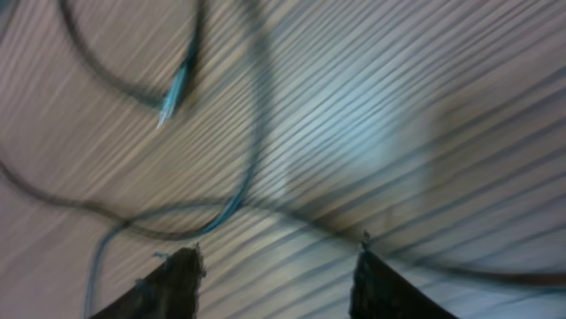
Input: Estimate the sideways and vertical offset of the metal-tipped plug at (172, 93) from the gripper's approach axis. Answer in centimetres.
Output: left by 6.6 cm, up by 3.5 cm
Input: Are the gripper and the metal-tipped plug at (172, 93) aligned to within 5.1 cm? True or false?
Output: false
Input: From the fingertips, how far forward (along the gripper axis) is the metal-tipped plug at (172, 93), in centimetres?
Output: approx. 10.3 cm
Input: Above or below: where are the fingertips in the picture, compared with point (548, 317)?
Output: above
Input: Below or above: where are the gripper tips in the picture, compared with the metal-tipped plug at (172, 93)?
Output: below
